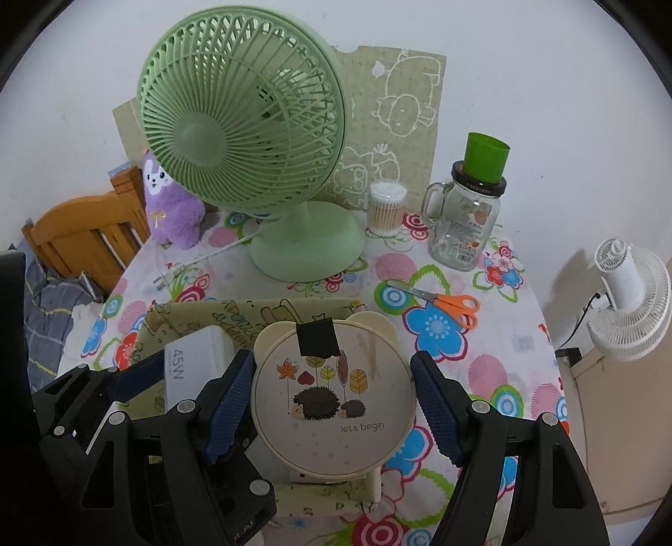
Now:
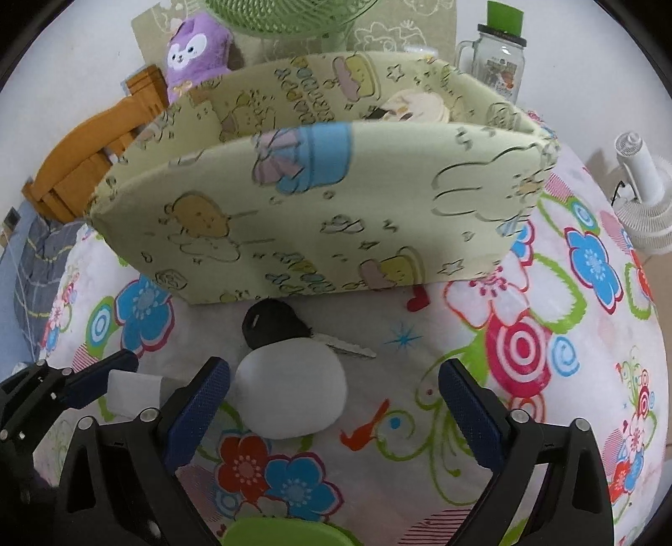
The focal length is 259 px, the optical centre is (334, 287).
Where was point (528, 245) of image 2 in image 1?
[418, 462]
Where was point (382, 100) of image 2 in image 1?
hidden
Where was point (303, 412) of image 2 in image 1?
out of view
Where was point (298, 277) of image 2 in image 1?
hidden
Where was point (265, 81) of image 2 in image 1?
[207, 319]
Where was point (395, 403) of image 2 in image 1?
out of view
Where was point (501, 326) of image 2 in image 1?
[367, 523]
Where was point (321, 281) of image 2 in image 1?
hidden
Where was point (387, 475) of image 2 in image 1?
out of view
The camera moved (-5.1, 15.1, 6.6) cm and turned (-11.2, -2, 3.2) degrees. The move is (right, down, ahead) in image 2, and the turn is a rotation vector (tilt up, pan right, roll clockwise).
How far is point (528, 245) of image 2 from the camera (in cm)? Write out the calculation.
Same point in image 1: (418, 462)
Lens distortion: too large to triangulate
Estimated depth ≈ 15.1 cm
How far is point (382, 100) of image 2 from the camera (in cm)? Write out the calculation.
Same point in image 1: hidden, so can't triangulate
Estimated depth ≈ 16.4 cm
